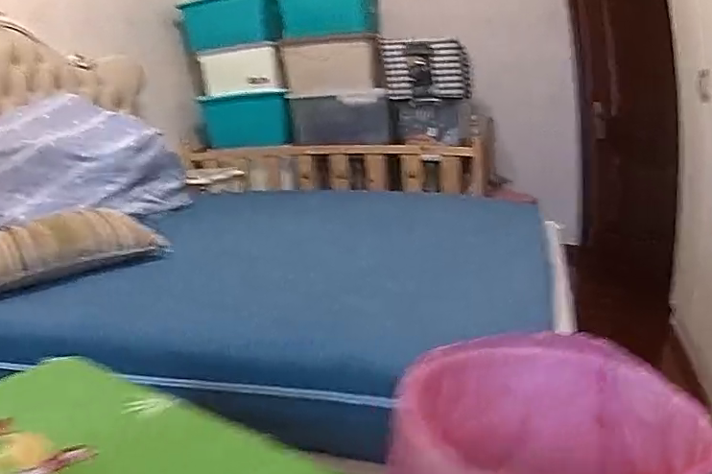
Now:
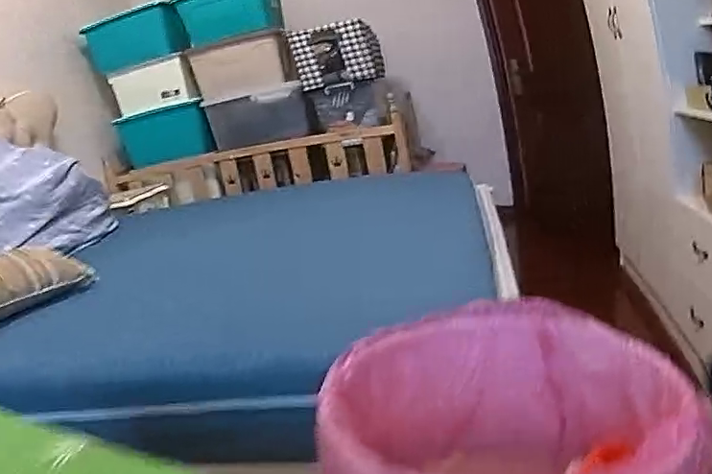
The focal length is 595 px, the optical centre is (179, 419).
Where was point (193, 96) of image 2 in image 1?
[280, 87]
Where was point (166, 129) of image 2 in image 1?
[249, 114]
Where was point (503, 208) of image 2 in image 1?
[568, 247]
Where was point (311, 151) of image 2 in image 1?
[388, 159]
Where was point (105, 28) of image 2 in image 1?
[202, 6]
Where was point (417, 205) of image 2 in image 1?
[487, 230]
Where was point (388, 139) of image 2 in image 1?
[465, 160]
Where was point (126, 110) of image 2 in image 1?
[212, 90]
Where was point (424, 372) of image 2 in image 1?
[489, 389]
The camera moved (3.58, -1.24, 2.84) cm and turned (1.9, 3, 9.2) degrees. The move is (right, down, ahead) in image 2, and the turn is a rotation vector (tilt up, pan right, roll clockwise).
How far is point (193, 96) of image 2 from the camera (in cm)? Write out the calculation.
Match in image 1: (280, 87)
Lens distortion: too large to triangulate
Depth: about 298.1 cm
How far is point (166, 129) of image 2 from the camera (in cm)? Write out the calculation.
Match in image 1: (249, 114)
Lens distortion: too large to triangulate
Depth: about 313.9 cm
